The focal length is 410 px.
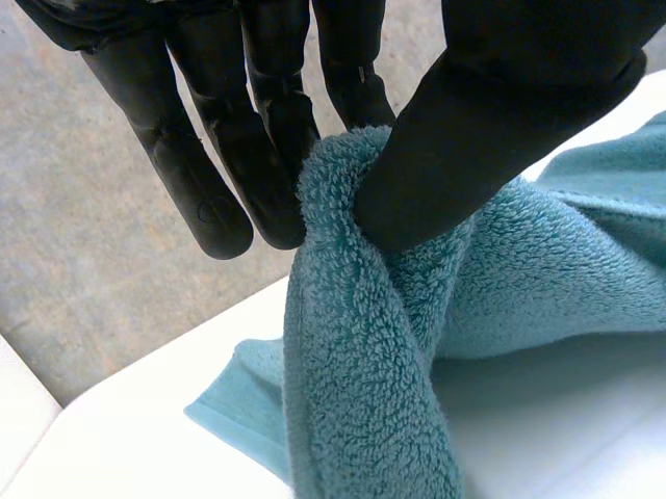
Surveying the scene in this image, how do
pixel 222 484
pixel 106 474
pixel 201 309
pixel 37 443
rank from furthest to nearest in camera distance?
1. pixel 201 309
2. pixel 37 443
3. pixel 106 474
4. pixel 222 484

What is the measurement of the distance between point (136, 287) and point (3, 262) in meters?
0.180

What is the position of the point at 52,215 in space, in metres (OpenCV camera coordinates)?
(-0.409, -0.054, 0.588)

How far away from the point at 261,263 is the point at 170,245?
0.146 meters

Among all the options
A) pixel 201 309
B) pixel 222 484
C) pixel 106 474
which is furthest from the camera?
pixel 201 309

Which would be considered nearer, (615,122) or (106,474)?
(106,474)

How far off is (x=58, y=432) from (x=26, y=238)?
276 mm

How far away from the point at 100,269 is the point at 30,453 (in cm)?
25.3

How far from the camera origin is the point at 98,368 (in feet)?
2.101

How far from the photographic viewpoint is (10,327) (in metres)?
0.599

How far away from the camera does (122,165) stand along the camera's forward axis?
0.600 metres

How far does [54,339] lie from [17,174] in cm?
24.9

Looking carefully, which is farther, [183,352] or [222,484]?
[183,352]

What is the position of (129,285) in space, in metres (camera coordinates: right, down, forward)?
(-0.318, 0.050, 0.632)

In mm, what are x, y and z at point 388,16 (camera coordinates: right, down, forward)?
(89, -389, 664)

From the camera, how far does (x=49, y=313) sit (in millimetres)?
609

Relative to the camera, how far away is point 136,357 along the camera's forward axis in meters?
0.652

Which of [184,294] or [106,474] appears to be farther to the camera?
[184,294]

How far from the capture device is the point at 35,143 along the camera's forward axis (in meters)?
0.567

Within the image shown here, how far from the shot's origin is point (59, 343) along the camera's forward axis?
24.41 inches

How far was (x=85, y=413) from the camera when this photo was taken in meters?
0.557

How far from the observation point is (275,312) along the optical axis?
576mm

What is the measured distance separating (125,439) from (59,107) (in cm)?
45.4
